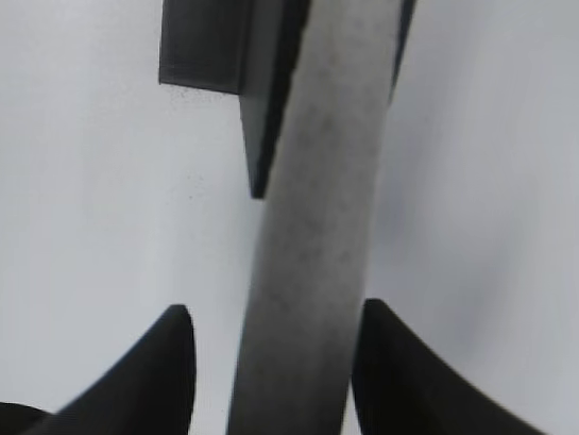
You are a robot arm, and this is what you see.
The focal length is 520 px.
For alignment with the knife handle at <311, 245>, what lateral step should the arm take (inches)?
right: 0.2 inches
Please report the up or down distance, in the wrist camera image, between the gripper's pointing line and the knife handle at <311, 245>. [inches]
up: 1.5 inches
